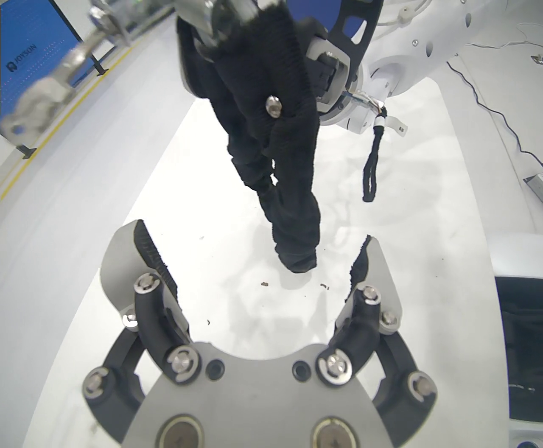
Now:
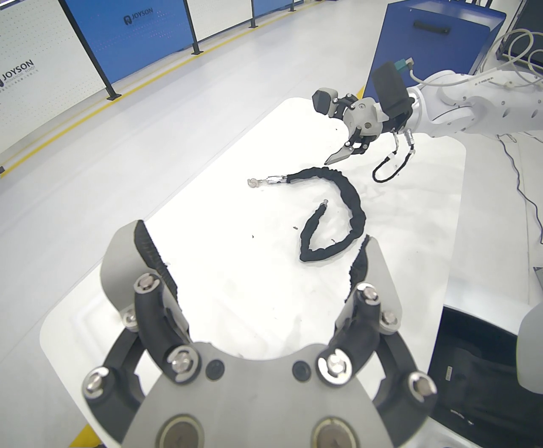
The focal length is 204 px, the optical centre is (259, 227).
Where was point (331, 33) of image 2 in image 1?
hidden
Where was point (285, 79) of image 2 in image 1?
hidden
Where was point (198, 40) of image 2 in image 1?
[99, 59]
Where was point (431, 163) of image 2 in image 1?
[407, 116]
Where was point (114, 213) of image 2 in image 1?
[70, 287]
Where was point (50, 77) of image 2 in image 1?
out of view
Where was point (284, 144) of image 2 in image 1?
[213, 155]
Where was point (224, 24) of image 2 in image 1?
hidden
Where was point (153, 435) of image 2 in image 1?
on the gripper
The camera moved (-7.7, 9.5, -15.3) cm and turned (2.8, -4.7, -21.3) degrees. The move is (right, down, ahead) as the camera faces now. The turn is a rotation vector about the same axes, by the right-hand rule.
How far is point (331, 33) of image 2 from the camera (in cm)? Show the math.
Match in image 1: hidden, so can't triangulate
Estimated depth ≈ 300.1 cm
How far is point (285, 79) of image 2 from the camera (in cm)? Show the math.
Match in image 1: hidden, so can't triangulate
Estimated depth ≈ 223.8 cm
